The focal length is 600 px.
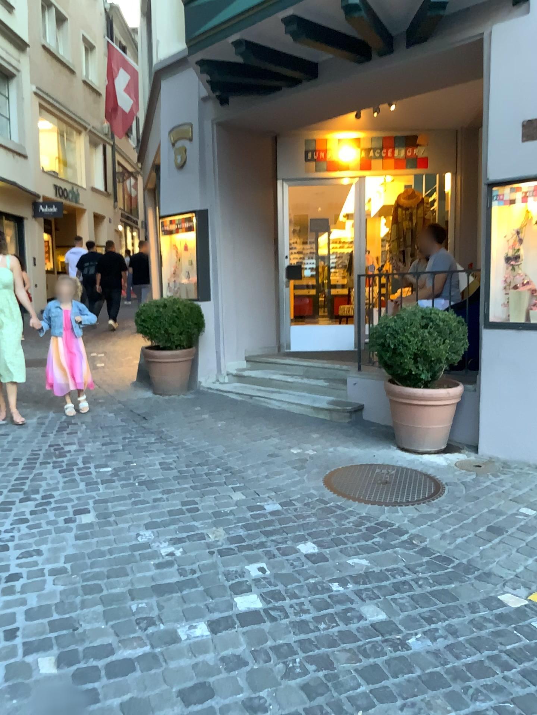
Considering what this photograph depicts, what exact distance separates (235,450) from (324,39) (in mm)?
3188

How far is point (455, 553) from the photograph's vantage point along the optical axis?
109 inches

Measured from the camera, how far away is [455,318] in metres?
4.23

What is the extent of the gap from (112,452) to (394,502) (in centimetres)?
198

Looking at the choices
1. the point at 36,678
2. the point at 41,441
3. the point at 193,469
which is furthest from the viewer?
the point at 41,441

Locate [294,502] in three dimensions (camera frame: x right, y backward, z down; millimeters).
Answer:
(147, -3328, 854)

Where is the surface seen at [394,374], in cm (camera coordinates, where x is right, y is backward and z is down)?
(92, -431, 18)

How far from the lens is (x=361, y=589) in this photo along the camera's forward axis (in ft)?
7.95

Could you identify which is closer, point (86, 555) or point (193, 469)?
point (86, 555)

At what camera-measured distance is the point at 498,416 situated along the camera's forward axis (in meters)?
4.16

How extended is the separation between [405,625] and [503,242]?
9.41 feet

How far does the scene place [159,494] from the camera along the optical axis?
3422 mm

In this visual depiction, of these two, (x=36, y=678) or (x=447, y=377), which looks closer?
(x=36, y=678)

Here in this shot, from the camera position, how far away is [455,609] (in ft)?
7.54

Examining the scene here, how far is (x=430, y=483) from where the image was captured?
364 centimetres

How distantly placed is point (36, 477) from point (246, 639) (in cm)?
209

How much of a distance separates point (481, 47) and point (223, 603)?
3953 mm

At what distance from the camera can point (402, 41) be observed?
446 centimetres

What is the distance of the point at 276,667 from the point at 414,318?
270 centimetres

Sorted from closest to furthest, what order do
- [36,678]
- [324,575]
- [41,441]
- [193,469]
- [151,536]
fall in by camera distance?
[36,678] → [324,575] → [151,536] → [193,469] → [41,441]

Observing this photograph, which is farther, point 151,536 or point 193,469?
point 193,469

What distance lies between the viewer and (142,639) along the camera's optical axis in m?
2.07

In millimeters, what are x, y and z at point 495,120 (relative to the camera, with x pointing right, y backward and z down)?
(1528, -4008, -1543)
